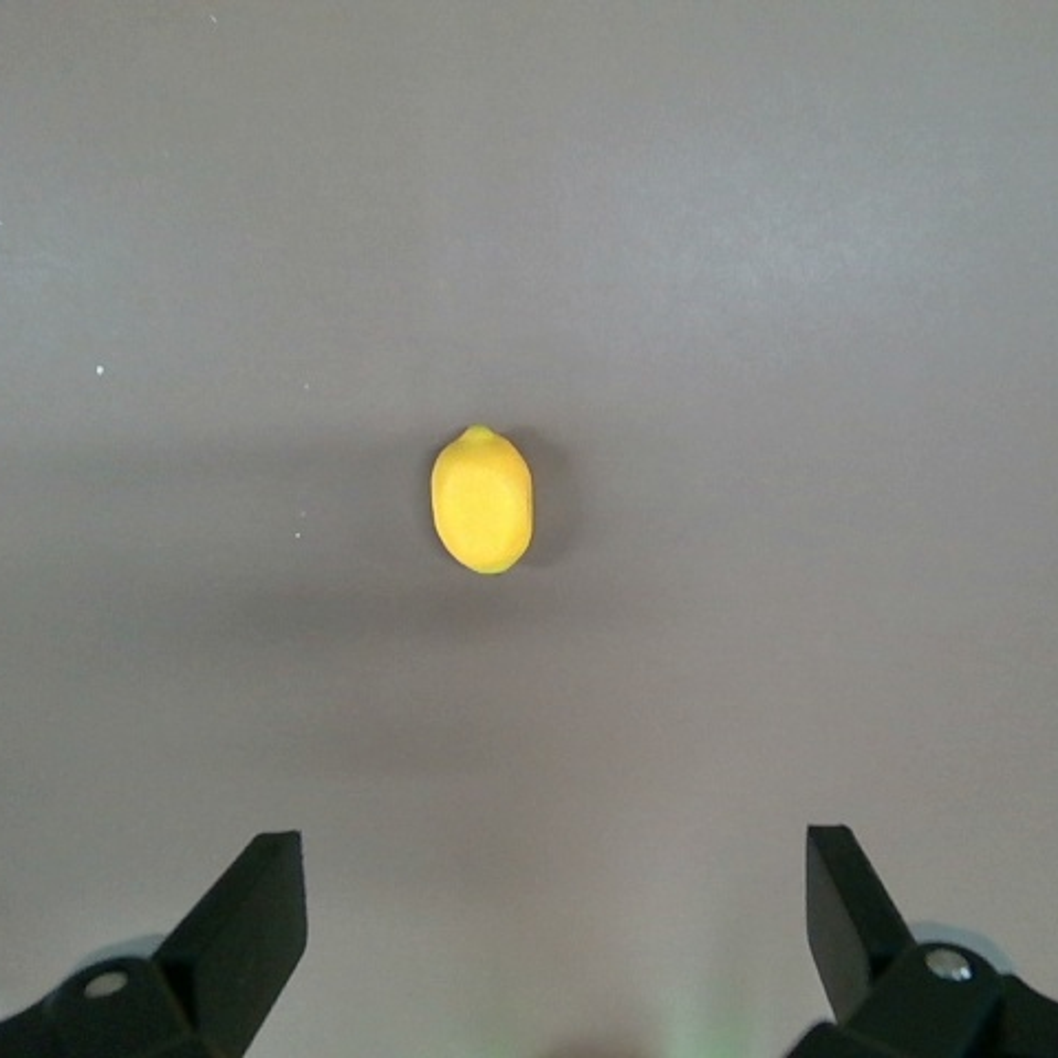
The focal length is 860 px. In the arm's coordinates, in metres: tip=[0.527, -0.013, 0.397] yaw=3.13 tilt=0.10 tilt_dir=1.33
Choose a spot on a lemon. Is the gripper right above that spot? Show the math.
Lemon: pixel (481, 479)
Going straight down, the gripper lands at: (602, 491)
Error right in the picture: about -0.069 m
Error up in the picture: about 0.018 m
Picture right, in the arm's axes = (cos(yaw), sin(yaw)) = (cos(3.13), sin(3.13)) = (-1.000, 0.012)
Picture up, in the arm's axes = (-sin(yaw), cos(yaw)) = (-0.012, -1.000)
Move = error right * picture right + error up * picture up = -0.069 * (-1.000, 0.012) + 0.018 * (-0.012, -1.000) = (0.069, -0.019) m
Goal = tip + move = (0.527, -0.013) + (0.069, -0.019) = (0.596, -0.032) m
Distance to move = sqrt(0.069^2 + (-0.019)^2) = 0.072 m
Lined up (within 0.02 m)? 0.072 >= 0.02, so no
